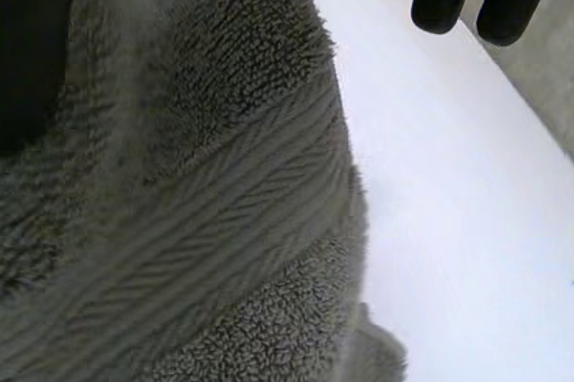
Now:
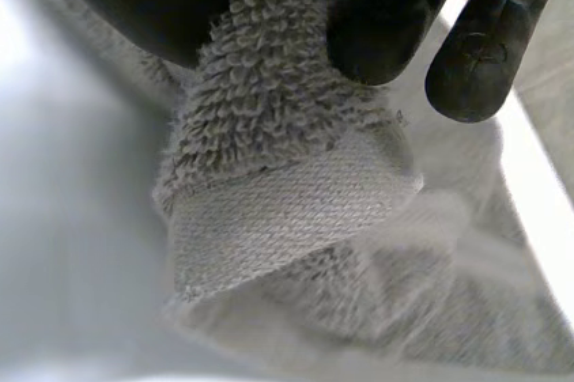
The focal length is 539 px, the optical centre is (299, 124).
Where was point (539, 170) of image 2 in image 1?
[513, 110]
